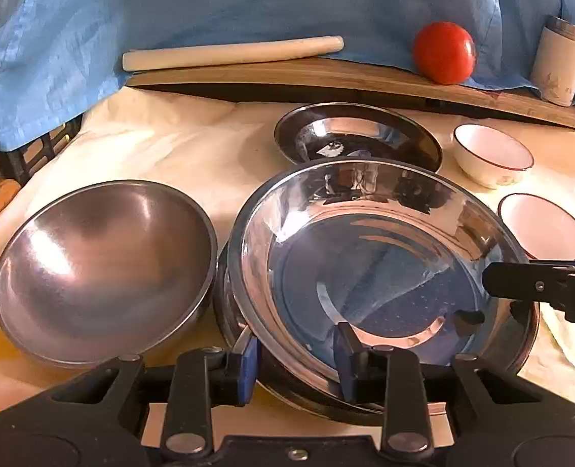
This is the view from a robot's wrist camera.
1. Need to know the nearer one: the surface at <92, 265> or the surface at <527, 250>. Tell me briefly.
The surface at <92, 265> is closer to the camera.
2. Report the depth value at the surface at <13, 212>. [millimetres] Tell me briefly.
The depth is 220 millimeters.
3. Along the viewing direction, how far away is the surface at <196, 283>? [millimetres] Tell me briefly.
Approximately 172 millimeters.
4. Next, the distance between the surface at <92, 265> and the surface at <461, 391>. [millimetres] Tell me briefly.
About 191 millimeters, straight-line.
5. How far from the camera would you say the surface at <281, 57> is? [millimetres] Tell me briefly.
It's about 360 millimeters away.
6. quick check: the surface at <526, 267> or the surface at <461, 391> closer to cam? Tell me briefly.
It looks like the surface at <461, 391> is nearer.
